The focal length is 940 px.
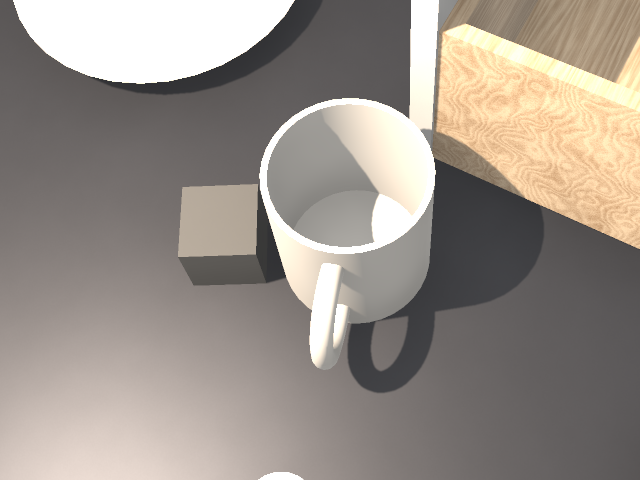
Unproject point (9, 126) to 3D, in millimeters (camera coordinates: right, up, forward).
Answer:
(-173, 63, 524)

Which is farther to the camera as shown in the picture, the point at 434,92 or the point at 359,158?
the point at 359,158

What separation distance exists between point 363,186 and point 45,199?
0.171 m

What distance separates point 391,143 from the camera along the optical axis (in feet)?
1.409

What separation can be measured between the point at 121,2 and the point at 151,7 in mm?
19

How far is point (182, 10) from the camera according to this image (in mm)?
542

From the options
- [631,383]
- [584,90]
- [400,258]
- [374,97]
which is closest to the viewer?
[584,90]

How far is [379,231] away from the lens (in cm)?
47.5

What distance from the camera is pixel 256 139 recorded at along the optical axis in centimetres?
50.7

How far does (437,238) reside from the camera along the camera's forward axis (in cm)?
47.5

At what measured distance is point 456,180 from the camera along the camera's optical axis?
488mm

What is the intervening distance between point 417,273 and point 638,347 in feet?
0.363

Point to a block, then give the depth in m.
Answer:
[223, 235], 0.444 m

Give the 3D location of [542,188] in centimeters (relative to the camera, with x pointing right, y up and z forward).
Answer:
(10.6, 2.5, 44.9)

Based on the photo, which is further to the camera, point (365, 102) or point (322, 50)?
point (322, 50)

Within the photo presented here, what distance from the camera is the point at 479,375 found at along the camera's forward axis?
44.5 cm

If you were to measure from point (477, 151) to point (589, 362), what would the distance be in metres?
0.113

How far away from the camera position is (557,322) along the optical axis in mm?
452
